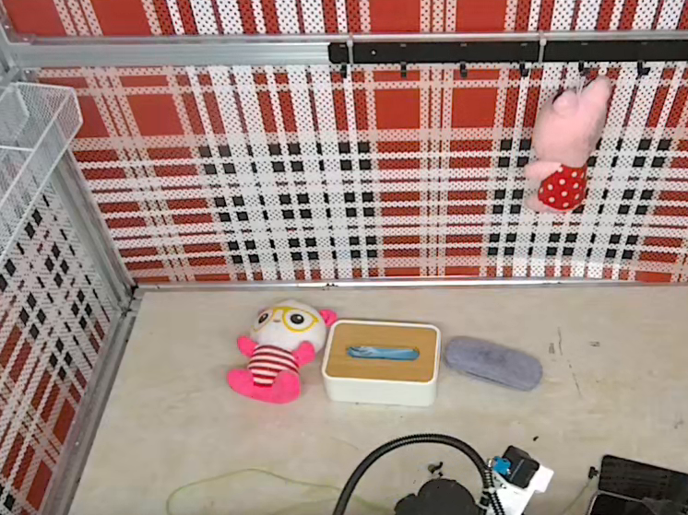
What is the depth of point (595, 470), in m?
0.993
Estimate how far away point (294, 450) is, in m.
1.025
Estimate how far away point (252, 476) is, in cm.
99.5
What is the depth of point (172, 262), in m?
1.244
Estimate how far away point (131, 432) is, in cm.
105.2
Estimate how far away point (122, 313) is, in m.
1.257
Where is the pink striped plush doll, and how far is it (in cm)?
(285, 338), 107.5 cm
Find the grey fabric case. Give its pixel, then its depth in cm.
(482, 361), 108.3 cm
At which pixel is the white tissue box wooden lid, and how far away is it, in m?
(384, 353), 1.100 m
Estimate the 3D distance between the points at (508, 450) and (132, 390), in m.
0.694
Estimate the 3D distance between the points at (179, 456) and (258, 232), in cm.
41.6
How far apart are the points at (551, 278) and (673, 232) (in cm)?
22.9
